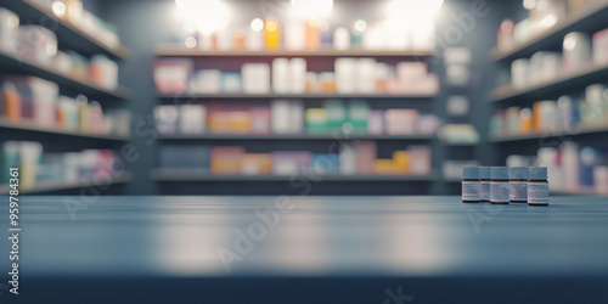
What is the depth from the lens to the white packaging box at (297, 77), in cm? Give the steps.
Opposite edges: (297, 57), (296, 93)
True size across the view ~ 35.7 cm
Size in the image = sqrt((297 - 296)**2 + (93 - 57)**2) = 36 px
Focal length ~ 420 px
Distance = focal length * true size / size in the image = 420 * 35.7 / 36 = 416.5 cm
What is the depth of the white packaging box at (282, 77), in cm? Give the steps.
Opposite edges: (280, 57), (281, 93)
True size across the view ~ 35.9 cm
Size in the image = sqrt((281 - 280)**2 + (93 - 57)**2) = 36 px
Distance = focal length * true size / size in the image = 420 * 35.9 / 36 = 418.8 cm
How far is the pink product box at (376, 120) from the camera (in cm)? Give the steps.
Opposite edges: (375, 110), (375, 134)
True size across the view ~ 24.7 cm
Size in the image = 134 - 110 = 24 px
Distance = focal length * true size / size in the image = 420 * 24.7 / 24 = 432.2 cm
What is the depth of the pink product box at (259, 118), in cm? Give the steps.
Opposite edges: (260, 107), (260, 134)
True size across the view ~ 27.0 cm
Size in the image = 134 - 107 = 27 px
Distance = focal length * true size / size in the image = 420 * 27.0 / 27 = 420.0 cm
